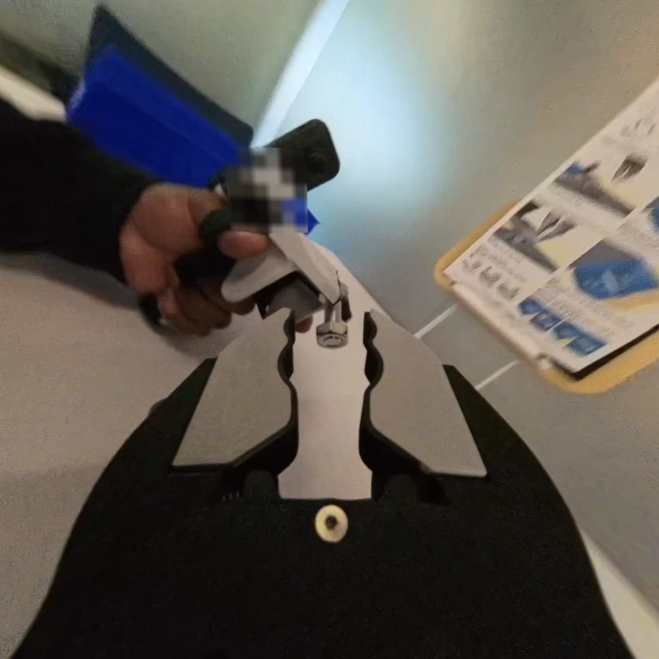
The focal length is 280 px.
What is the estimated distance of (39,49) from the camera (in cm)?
79.7

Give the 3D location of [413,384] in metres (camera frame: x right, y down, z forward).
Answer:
(0.025, 0.016, 0.082)

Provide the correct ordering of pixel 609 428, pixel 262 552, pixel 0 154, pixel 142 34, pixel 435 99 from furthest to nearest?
pixel 142 34
pixel 435 99
pixel 609 428
pixel 0 154
pixel 262 552

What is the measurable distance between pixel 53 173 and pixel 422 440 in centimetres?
26.2

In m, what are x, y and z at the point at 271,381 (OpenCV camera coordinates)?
(-0.017, 0.015, 0.082)

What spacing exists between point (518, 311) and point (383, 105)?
0.74m

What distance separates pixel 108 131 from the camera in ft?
0.88

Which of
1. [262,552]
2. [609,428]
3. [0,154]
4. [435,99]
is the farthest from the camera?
[435,99]

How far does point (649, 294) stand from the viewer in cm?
38.0

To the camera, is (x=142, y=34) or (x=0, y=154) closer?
(x=0, y=154)

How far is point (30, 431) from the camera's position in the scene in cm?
13.1

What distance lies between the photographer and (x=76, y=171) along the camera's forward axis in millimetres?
182

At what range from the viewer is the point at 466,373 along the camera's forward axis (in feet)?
1.85

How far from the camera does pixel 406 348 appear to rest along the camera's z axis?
9.7cm

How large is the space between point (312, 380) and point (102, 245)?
209 millimetres

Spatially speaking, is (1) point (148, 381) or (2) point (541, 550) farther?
(1) point (148, 381)

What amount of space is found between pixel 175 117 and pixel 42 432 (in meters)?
0.50

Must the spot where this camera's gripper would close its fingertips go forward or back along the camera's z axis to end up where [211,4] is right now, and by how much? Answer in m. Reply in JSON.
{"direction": "forward", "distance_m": 0.751}

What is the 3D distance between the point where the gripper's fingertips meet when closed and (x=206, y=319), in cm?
10.8

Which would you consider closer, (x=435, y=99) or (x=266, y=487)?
(x=266, y=487)

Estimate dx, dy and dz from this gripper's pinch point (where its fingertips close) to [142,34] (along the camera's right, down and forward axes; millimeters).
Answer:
(-587, -916, 726)

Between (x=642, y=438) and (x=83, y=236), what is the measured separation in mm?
697

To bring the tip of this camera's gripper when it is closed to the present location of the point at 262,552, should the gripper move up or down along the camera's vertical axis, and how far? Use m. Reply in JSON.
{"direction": "down", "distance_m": 0.047}

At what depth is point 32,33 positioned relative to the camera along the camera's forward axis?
2.536 feet

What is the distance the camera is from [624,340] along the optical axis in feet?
1.23

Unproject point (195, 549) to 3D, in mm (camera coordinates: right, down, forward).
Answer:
(-22, 36, 45)

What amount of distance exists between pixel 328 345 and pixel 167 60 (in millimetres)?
1325
